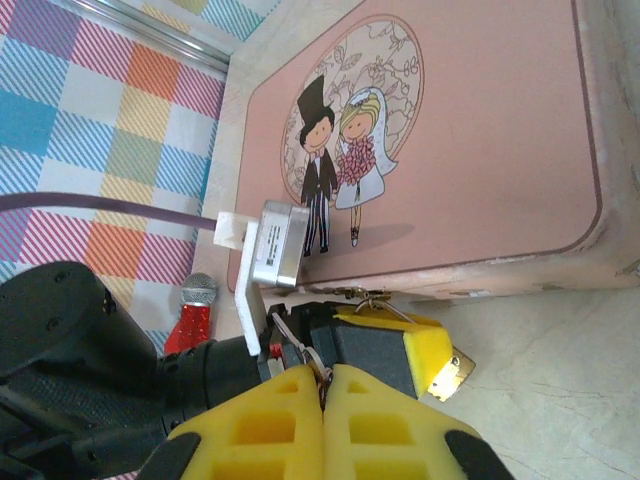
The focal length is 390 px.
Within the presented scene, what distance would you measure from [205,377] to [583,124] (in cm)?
19.6

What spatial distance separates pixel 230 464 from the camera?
59mm

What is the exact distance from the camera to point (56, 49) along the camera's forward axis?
2.160 ft

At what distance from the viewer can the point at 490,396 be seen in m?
0.223

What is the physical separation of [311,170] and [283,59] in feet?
1.218

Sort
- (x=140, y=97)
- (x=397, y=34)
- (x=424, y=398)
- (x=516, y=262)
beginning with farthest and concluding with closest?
(x=140, y=97) > (x=424, y=398) > (x=397, y=34) > (x=516, y=262)

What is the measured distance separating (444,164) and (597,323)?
11.0cm

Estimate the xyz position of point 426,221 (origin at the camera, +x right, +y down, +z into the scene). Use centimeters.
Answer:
(4.9, -0.9, 17.2)

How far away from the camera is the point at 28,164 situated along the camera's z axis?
2.046 feet

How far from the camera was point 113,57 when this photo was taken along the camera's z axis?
0.709 metres

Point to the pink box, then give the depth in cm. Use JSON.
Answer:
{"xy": [480, 150], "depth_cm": 15.8}

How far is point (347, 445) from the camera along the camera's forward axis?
61 mm

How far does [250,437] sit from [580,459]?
7.39 inches

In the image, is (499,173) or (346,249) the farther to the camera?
(346,249)

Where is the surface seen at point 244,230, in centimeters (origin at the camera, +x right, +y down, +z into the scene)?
(-3.8, -0.6, 21.1)

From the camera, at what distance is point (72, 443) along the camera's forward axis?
191 millimetres

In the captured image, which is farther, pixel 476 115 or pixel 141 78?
pixel 141 78

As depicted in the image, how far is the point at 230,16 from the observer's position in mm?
696
